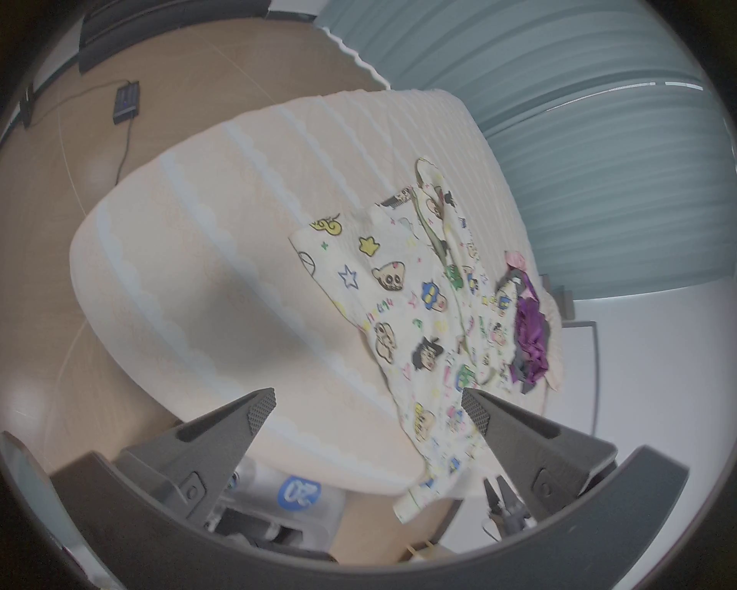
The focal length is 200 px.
the surface at 238,336 camera depth: 137 mm
the surface at 223,286 camera depth: 135 mm
the surface at 370,267 camera depth: 214 mm
the surface at 398,116 camera depth: 325 mm
the surface at 298,161 camera depth: 188 mm
the surface at 398,115 camera depth: 325 mm
distance the surface at 398,115 to the surface at 370,267: 368 mm
the surface at 208,322 distance to camera: 124 mm
